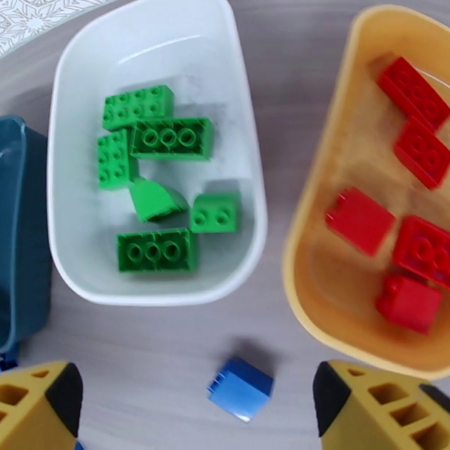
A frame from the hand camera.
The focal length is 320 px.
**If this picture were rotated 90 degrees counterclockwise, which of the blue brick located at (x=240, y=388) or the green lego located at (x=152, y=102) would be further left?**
the green lego

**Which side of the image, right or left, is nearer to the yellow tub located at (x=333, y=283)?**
right

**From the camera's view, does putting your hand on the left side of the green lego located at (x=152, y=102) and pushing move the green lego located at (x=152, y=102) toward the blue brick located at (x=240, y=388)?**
yes

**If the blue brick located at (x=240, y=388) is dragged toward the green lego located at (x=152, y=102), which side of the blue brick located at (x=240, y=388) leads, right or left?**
left

